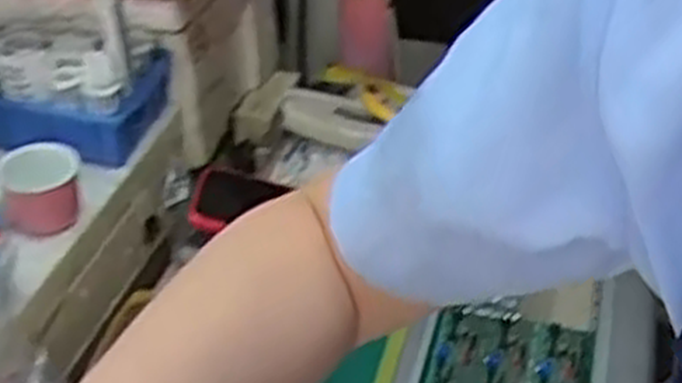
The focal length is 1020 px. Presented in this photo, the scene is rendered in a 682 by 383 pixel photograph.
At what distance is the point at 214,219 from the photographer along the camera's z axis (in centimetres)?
88.1

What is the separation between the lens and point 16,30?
0.974 meters

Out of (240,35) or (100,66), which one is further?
(240,35)

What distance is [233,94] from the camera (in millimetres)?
1189

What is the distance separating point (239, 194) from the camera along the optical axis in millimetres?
911

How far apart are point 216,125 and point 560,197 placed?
0.839 metres

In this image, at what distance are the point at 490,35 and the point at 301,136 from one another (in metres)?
0.688

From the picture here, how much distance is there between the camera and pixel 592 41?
0.282m

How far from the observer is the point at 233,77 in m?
1.178

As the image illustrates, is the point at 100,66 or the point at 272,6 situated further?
the point at 272,6

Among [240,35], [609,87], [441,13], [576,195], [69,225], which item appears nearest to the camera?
[609,87]

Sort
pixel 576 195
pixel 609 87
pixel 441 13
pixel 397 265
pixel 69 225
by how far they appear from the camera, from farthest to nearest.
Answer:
1. pixel 441 13
2. pixel 69 225
3. pixel 397 265
4. pixel 576 195
5. pixel 609 87

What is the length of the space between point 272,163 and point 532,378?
13.86 inches

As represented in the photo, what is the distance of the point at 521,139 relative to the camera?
313 millimetres

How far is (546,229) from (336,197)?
0.331 feet

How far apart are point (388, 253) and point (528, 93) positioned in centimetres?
9.0

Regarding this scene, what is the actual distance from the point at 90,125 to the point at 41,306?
0.165 meters

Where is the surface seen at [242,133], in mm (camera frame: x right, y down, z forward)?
(-114, -67, 1188)

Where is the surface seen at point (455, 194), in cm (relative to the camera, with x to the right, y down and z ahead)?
(3.8, 0.1, 33.8)

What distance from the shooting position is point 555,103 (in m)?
0.298

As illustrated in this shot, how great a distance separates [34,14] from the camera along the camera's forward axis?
1.017m

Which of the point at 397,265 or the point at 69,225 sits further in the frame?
the point at 69,225

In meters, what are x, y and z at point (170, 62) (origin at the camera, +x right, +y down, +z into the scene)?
(-0.167, -0.127, 1.009)
